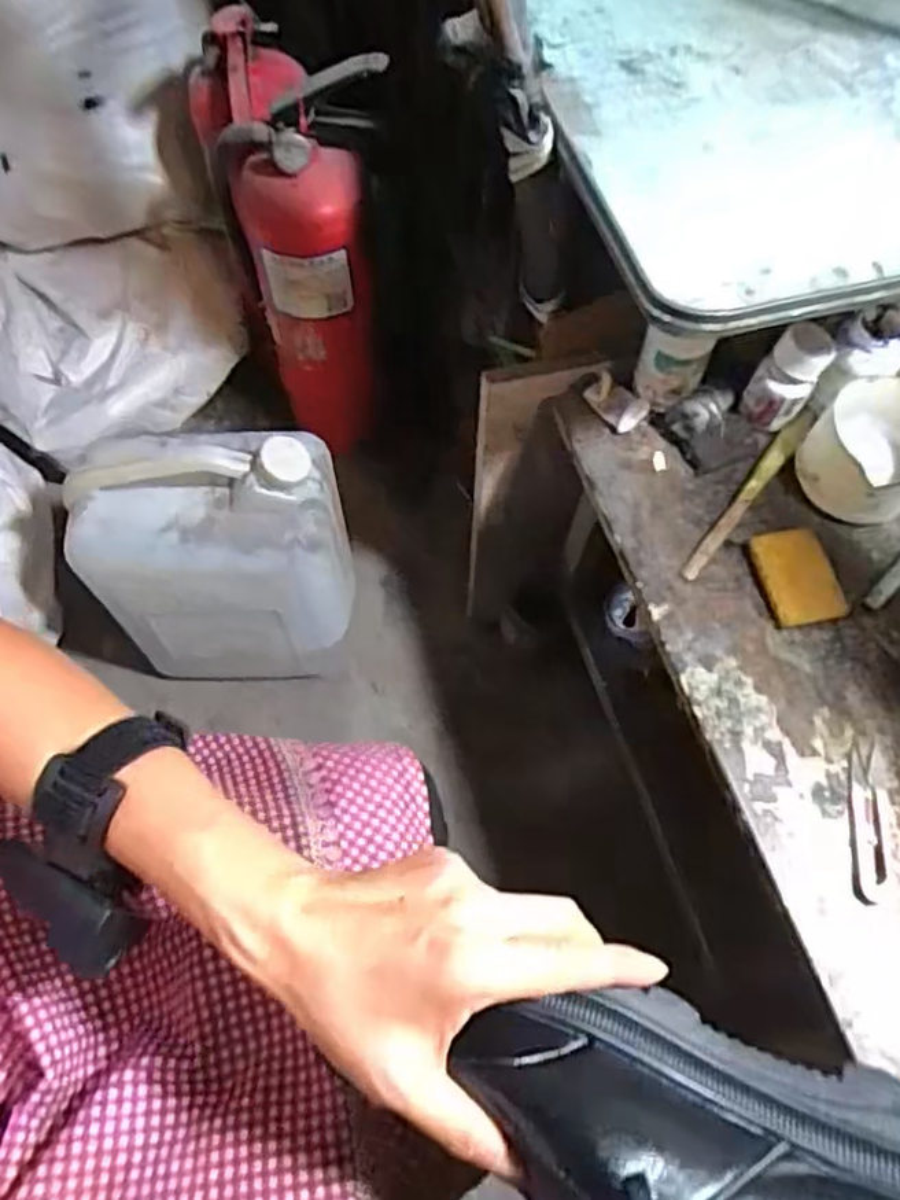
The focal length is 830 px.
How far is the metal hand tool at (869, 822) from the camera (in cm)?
51.8
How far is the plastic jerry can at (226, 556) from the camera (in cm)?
83.3
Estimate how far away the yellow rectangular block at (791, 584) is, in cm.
58.7
